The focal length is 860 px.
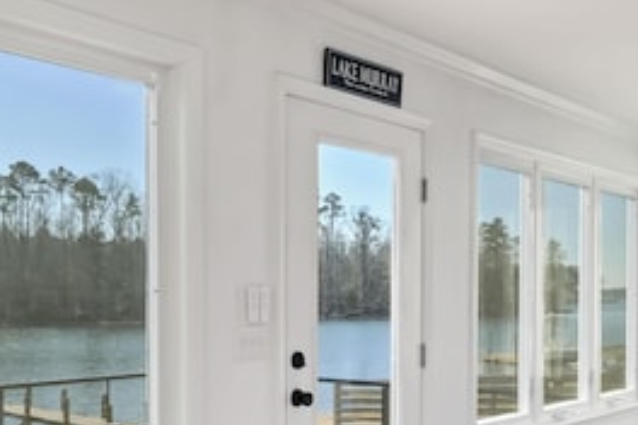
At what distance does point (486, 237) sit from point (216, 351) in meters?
2.02

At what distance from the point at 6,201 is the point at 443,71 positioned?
2309 mm

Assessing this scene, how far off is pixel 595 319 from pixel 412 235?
7.24 ft

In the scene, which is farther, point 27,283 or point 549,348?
point 549,348

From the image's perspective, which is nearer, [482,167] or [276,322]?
[276,322]

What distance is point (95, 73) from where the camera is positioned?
8.95 ft

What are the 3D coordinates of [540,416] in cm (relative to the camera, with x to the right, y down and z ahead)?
(127, 117, 480)

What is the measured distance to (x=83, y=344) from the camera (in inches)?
103

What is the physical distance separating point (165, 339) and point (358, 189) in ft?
3.88

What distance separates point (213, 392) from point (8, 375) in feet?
2.40

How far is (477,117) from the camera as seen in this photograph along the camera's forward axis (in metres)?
4.37

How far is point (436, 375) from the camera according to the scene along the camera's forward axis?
395 centimetres

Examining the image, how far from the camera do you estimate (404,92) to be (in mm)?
3875

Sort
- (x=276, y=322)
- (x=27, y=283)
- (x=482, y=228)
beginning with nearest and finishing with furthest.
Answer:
(x=27, y=283) < (x=276, y=322) < (x=482, y=228)

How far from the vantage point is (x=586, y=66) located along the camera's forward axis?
4.37m

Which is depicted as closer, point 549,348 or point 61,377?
point 61,377

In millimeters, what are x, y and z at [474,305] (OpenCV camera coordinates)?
(778, 469, 4235)

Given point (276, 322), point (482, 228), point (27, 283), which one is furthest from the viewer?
point (482, 228)

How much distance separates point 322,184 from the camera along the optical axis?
3.47 m

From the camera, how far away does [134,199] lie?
278 centimetres

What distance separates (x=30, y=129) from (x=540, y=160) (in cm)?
316

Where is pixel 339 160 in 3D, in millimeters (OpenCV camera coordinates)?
(85, -203, 3545)

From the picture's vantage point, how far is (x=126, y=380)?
2.71m
